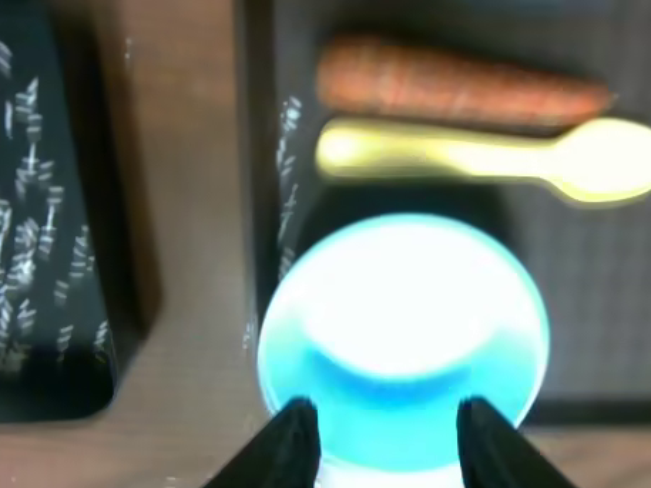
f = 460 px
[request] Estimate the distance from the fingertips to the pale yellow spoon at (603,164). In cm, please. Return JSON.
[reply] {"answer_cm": 17.2}
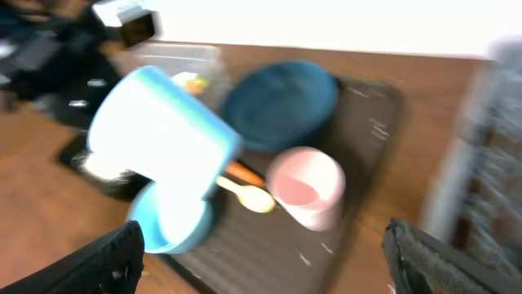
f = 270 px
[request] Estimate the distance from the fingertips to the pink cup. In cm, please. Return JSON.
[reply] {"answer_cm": 23.9}
